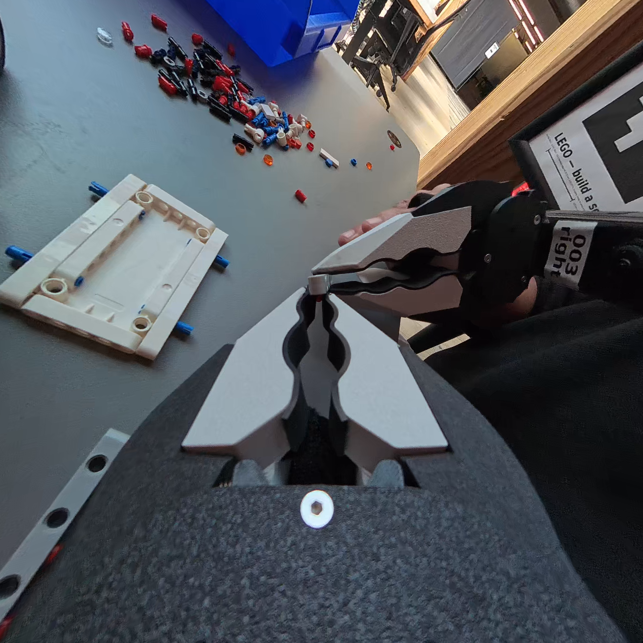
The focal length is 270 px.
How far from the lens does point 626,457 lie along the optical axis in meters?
0.18

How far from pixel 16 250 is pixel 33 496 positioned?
90 millimetres

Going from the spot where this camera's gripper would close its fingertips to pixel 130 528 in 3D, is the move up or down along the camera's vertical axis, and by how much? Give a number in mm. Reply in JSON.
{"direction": "down", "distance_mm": 53}

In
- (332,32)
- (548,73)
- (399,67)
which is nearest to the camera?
(332,32)

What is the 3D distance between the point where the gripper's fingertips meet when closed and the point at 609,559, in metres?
0.23

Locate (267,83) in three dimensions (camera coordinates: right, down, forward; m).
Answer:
(-0.056, -0.244, 0.276)

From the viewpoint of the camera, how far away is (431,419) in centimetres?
7.1

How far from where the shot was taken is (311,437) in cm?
15.7

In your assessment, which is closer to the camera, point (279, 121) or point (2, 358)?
point (2, 358)

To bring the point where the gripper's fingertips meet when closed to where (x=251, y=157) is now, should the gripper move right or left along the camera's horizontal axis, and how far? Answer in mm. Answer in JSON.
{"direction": "left", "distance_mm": 56}

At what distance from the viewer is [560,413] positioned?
8.82 inches

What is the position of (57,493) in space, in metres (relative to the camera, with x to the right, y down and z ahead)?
(-0.090, 0.058, 0.091)

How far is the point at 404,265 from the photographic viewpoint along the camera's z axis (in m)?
0.19

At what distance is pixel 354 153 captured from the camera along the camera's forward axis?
33.5cm

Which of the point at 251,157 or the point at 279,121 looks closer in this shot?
the point at 251,157

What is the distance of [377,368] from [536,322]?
0.32 metres

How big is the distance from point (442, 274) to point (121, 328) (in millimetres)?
175

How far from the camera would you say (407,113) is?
11.207 feet

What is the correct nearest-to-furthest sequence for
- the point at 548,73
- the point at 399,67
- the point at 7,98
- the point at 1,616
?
1. the point at 1,616
2. the point at 7,98
3. the point at 548,73
4. the point at 399,67

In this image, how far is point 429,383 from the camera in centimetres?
8.1

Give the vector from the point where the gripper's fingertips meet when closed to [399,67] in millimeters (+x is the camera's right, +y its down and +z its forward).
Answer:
(711, -2300, 2302)

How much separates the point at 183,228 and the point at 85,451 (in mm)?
116

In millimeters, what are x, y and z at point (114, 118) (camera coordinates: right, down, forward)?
(-122, -119, 158)

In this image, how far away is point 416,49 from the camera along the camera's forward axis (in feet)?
7.73

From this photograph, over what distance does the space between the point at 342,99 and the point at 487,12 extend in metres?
7.23

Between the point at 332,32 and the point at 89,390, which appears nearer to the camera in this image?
the point at 89,390

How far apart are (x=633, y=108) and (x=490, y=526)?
64.6 cm
